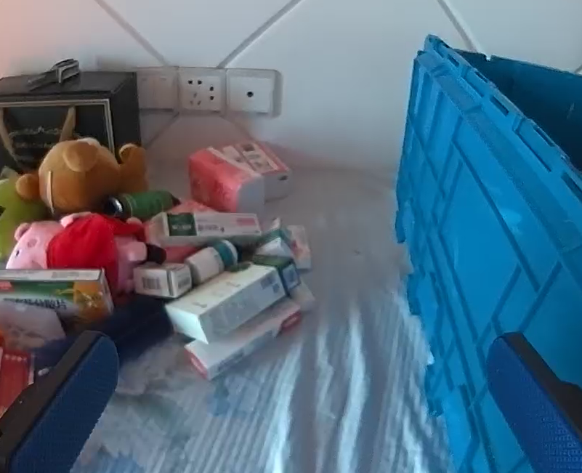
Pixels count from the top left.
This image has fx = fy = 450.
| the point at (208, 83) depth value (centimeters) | 70 |
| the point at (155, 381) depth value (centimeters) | 42 |
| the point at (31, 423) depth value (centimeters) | 7 |
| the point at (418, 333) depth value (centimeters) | 49 |
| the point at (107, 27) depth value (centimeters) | 63 |
